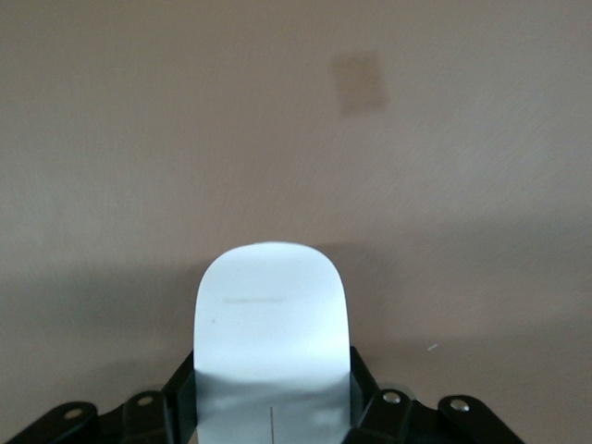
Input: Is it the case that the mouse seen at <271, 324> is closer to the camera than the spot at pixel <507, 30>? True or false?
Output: true
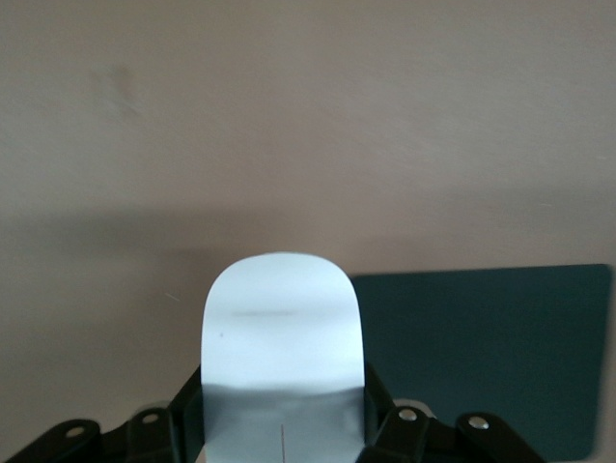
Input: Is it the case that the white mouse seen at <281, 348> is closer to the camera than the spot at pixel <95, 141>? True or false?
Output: true
